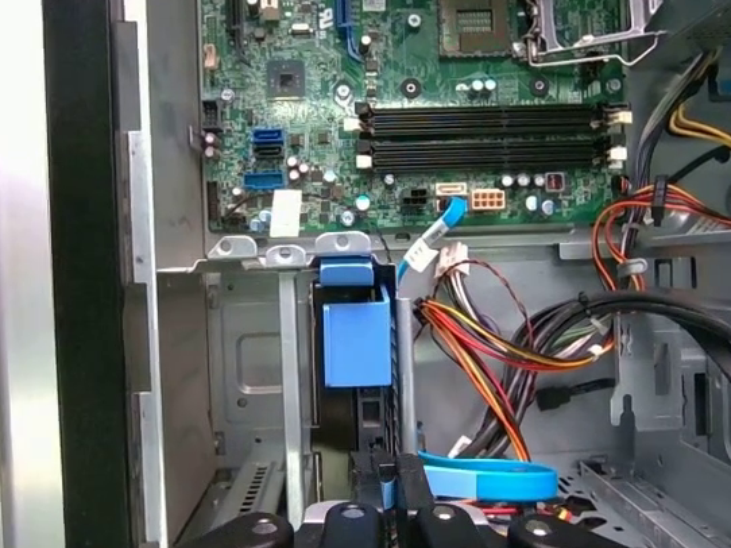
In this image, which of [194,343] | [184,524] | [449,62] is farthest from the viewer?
[449,62]

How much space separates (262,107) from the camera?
11.90 inches

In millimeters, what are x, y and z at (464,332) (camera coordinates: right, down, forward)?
(47, 28, 256)

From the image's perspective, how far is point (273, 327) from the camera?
0.32m

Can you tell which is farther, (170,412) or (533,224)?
(533,224)

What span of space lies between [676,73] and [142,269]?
0.32 meters

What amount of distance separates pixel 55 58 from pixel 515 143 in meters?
0.23

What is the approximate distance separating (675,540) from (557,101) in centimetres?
23.0

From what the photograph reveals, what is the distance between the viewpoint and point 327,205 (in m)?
0.30

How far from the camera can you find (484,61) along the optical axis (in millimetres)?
309

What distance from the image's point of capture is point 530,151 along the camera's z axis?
0.30m

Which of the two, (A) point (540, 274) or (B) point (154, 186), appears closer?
(B) point (154, 186)

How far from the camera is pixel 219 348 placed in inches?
12.50

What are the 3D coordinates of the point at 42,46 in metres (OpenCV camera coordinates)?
(-0.091, -0.064, 0.146)

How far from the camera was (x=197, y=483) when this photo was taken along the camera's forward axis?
26.1 cm

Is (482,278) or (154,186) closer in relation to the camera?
(154,186)

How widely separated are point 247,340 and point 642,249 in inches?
9.09

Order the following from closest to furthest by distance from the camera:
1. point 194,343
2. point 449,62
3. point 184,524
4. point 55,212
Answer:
1. point 55,212
2. point 184,524
3. point 194,343
4. point 449,62

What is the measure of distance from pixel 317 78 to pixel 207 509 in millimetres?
238

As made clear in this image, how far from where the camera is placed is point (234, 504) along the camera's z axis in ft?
0.83

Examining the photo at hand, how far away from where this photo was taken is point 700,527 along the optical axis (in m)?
0.26

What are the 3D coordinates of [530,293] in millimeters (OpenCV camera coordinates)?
(99, 12, 323)

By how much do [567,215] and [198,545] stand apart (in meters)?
0.28
